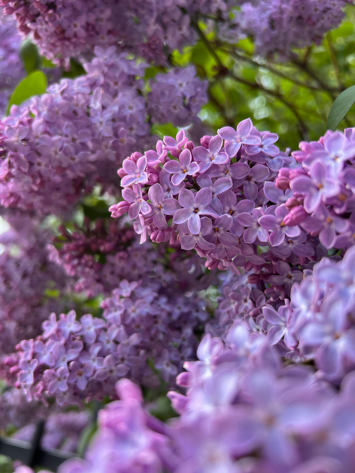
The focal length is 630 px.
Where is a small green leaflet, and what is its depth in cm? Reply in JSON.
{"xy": [29, 88], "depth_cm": 44.6}
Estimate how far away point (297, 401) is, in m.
0.189
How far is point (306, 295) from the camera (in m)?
0.226
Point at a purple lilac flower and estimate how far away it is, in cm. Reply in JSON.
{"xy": [238, 137], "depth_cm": 28.7}
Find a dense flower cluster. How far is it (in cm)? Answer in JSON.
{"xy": [124, 260], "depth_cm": 41.7}
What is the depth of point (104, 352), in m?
0.350
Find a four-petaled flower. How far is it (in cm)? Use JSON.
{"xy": [194, 208], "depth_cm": 27.8}
